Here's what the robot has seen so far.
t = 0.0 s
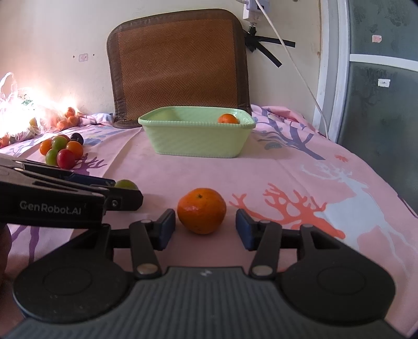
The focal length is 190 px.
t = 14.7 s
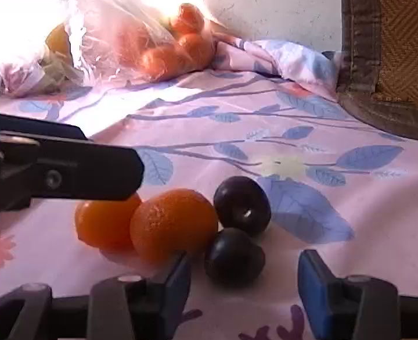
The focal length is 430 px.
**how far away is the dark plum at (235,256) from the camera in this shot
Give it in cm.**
15.8 cm

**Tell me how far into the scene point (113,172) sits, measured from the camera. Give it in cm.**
13.0 cm

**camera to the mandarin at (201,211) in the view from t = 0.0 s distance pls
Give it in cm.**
12.5 cm

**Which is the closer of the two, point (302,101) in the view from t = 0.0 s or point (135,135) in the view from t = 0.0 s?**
point (135,135) in the view from t = 0.0 s

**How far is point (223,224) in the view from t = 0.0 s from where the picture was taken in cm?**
16.0 cm

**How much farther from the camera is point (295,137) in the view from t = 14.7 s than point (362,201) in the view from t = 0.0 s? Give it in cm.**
10.8 cm

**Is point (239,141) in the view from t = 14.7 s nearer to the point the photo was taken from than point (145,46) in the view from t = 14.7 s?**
yep

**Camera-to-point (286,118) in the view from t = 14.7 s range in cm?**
31.7 cm

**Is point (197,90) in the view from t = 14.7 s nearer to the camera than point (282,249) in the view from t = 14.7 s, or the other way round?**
point (282,249) in the view from t = 14.7 s

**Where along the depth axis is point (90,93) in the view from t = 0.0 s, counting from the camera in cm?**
49.5 cm

